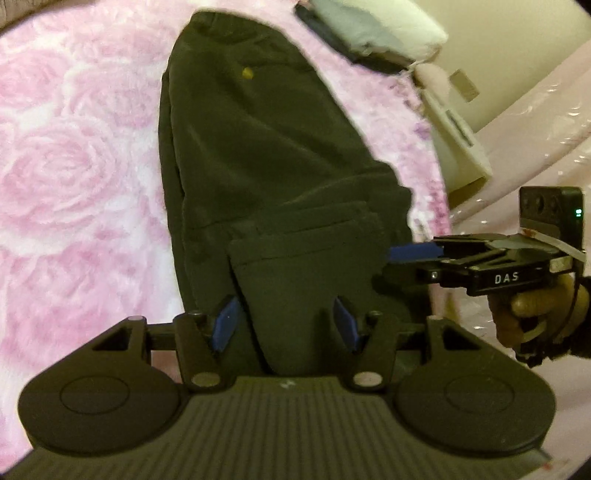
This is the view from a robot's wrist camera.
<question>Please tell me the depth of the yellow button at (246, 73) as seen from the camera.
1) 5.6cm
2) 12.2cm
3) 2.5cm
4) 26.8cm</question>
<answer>4</answer>
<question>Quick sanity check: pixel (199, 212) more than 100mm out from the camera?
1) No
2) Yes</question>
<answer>2</answer>
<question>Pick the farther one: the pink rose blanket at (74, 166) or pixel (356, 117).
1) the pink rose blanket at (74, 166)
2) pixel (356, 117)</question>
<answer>2</answer>
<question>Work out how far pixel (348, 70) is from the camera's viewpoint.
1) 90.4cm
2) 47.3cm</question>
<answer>2</answer>
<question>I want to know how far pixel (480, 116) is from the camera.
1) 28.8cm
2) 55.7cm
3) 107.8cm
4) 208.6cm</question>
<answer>3</answer>
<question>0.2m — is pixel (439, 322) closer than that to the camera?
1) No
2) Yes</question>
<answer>2</answer>
